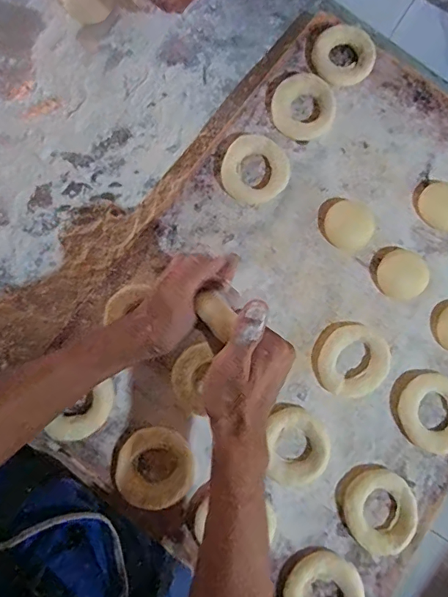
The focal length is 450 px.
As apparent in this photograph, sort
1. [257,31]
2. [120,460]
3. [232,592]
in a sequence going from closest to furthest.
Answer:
[232,592] → [120,460] → [257,31]

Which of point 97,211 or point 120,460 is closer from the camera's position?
point 120,460

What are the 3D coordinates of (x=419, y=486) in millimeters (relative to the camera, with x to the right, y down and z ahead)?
(202, 193, 489)

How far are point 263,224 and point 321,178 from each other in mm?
90

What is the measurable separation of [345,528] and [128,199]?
42.1cm

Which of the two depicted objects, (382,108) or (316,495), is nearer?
(316,495)

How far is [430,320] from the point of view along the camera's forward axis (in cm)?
51.1

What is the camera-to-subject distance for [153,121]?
1.770ft

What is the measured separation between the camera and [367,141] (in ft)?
1.735

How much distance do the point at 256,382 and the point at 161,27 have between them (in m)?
0.466

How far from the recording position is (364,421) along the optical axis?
49.3 centimetres

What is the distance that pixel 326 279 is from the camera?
50.9 cm

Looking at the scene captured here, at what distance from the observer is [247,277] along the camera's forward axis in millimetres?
503

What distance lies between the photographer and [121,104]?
0.537 metres

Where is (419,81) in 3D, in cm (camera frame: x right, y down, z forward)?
(24.6, -27.4, 55.3)

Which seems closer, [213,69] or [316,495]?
[316,495]

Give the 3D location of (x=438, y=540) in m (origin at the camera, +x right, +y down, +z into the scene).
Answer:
(0.599, 0.669, 1.334)

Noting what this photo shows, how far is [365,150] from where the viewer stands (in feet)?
1.730

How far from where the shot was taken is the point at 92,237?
0.519m

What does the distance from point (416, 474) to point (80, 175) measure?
49.4cm

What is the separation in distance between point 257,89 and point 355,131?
0.416ft

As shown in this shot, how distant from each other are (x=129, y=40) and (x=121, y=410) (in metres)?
0.445

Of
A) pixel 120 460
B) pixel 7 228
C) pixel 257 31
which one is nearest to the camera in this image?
pixel 120 460
